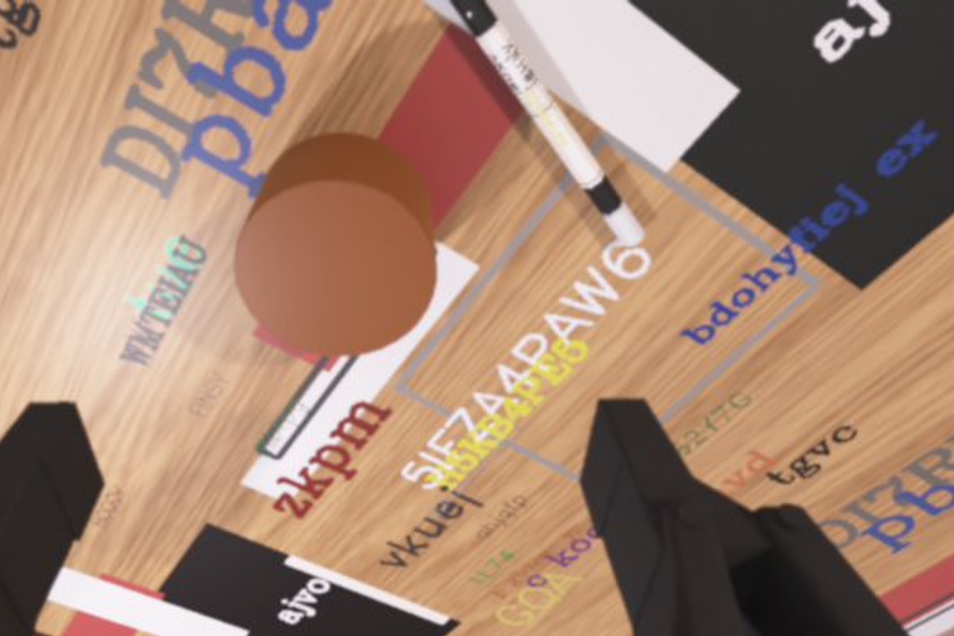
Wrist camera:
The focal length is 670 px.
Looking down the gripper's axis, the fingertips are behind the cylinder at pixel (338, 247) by seven centimetres.
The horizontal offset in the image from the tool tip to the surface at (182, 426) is seven centimetres left.
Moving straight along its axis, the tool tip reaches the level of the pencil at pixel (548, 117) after ten centimetres.
